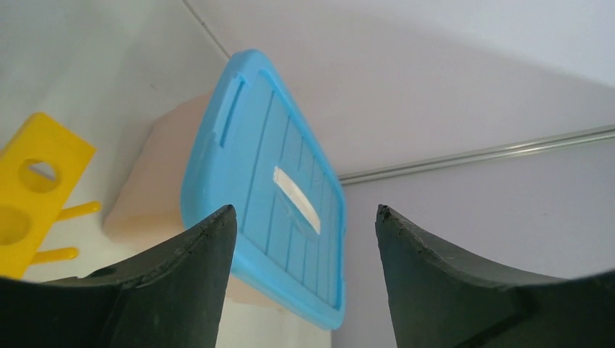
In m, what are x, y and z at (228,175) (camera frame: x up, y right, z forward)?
(0.000, -0.066, 0.255)

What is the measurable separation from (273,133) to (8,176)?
222 millimetres

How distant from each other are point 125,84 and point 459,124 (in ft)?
2.399

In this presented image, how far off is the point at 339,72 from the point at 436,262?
60.5cm

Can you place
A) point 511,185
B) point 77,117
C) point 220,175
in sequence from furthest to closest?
1. point 511,185
2. point 77,117
3. point 220,175

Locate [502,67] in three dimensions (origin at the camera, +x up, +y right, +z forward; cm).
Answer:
(21.8, 39.3, 62.7)

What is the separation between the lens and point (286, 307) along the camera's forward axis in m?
0.320

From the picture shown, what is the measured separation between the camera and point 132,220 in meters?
0.277

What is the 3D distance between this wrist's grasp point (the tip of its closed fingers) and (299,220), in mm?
225

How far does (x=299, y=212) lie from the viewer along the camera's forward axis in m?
0.376

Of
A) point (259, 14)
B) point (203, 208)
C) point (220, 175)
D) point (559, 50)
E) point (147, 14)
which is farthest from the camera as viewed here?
point (559, 50)

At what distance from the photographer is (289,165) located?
0.372 m

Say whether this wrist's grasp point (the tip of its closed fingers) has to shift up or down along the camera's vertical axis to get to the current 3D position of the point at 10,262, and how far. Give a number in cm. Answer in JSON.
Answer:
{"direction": "down", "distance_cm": 2.8}

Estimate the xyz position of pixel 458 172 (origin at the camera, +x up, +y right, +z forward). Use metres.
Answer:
(0.009, 0.439, 0.908)

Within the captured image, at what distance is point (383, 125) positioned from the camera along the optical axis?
0.791 m

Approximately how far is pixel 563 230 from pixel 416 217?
343 mm

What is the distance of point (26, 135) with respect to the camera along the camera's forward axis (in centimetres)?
17.9

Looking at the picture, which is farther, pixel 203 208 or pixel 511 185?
pixel 511 185

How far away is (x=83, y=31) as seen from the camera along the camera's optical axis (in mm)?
319

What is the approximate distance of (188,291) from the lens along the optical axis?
0.089m

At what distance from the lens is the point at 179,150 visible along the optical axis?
11.78 inches

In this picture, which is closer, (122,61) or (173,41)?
(122,61)

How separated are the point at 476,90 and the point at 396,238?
69.5cm

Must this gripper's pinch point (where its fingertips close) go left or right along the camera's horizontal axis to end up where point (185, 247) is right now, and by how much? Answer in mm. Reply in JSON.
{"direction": "left", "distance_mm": 35}

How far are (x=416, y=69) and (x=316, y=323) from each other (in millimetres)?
515

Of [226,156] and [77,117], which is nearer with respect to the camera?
[226,156]

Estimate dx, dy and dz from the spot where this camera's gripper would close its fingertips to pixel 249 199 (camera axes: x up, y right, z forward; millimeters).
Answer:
(-4, -52, 129)
